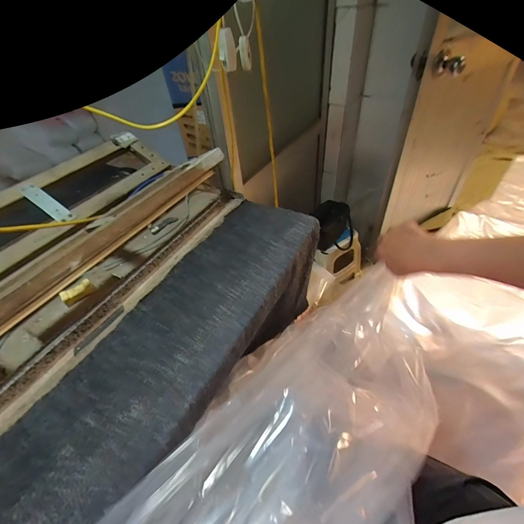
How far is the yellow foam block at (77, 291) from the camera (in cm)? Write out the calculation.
Edge pixels: (62, 301), (92, 283)
Actual size ≈ 6.0 cm
Size in pixels = √((92 − 62)² + (301 − 283)²) = 35 px
Focal length ≈ 280 px
Distance = focal length × actual size ÷ size in pixels = 280 × 6.0 ÷ 35 = 48.0 cm
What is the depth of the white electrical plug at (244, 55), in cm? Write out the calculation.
Edge pixels: (241, 35), (248, 71)
Actual size ≈ 7.4 cm
Size in pixels = √((248 − 241)² + (71 − 35)²) = 37 px
Distance = focal length × actual size ÷ size in pixels = 280 × 7.4 ÷ 37 = 56.0 cm
